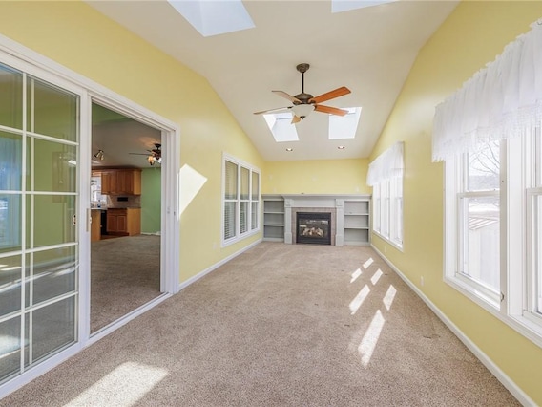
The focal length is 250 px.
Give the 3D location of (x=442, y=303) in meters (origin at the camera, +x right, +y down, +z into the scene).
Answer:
(1.72, 1.01, 2.63)

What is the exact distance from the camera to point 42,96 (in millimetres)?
1658

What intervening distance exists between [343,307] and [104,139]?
638 centimetres

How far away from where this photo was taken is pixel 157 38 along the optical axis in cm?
268

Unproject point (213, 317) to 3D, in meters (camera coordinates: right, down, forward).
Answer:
(-0.60, 1.16, 2.52)

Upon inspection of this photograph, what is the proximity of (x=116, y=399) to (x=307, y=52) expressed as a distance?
387 cm

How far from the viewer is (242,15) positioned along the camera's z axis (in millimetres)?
2687

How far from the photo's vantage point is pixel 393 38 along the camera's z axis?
307cm

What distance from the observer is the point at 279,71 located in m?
3.71

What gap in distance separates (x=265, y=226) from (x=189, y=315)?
5188 millimetres

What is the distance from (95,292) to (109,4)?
3098mm

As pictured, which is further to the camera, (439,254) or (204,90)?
(204,90)

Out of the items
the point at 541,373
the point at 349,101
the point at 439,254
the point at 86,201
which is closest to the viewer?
the point at 541,373

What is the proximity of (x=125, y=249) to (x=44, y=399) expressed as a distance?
188 inches

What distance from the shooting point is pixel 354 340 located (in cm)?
219

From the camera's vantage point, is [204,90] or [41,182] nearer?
[41,182]

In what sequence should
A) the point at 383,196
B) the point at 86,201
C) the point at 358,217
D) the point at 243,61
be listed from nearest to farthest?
1. the point at 86,201
2. the point at 243,61
3. the point at 383,196
4. the point at 358,217

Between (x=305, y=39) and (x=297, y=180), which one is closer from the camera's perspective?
(x=305, y=39)

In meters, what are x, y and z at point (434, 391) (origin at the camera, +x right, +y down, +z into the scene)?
(1.02, 1.18, 1.63)

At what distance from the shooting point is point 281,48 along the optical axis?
3152 mm

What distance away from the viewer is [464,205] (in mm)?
2470

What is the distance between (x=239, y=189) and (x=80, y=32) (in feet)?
12.9

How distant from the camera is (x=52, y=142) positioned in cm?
172
